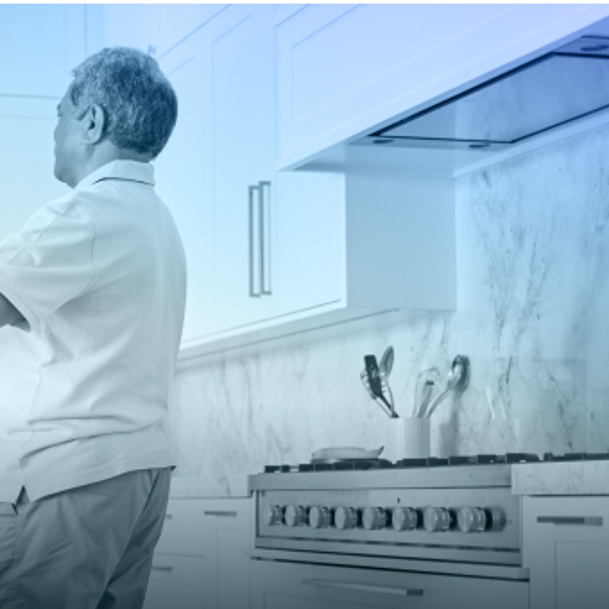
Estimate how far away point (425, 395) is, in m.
2.97
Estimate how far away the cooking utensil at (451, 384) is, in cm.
288.9
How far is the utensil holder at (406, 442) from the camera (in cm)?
288.1
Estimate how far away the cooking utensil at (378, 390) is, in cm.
303.3
